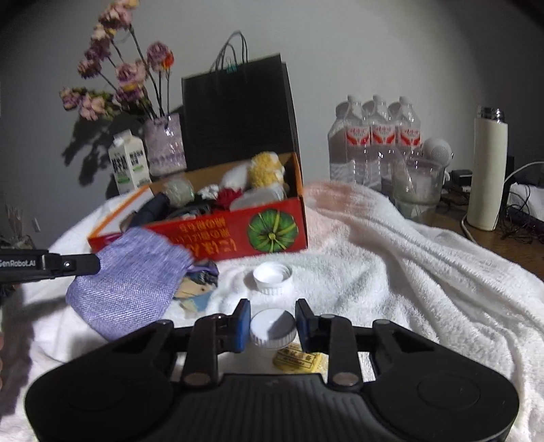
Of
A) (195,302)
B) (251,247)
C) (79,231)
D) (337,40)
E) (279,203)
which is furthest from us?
(337,40)

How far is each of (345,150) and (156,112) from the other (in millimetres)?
488

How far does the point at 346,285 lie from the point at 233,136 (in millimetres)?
418

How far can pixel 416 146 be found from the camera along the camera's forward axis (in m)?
0.48

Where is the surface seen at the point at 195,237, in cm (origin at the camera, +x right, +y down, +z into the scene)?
(-9.3, -0.9, 29.0)

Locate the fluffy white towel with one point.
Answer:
(391, 258)

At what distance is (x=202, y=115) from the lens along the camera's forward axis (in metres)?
0.50

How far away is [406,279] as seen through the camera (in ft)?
0.69

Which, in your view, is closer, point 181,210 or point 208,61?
point 181,210

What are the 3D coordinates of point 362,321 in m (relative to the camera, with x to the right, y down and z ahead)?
(0.072, 0.062, 0.189)

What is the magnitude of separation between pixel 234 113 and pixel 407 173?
14.61 inches

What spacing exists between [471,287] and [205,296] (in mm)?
236

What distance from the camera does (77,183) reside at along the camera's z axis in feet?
2.65

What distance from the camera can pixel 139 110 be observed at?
19.80 inches

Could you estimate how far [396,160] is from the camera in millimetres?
338

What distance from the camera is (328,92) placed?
1.670 feet

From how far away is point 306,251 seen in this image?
0.30m

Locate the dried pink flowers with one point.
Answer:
(116,78)

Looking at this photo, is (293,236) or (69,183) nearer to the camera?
(293,236)

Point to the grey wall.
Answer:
(374, 50)
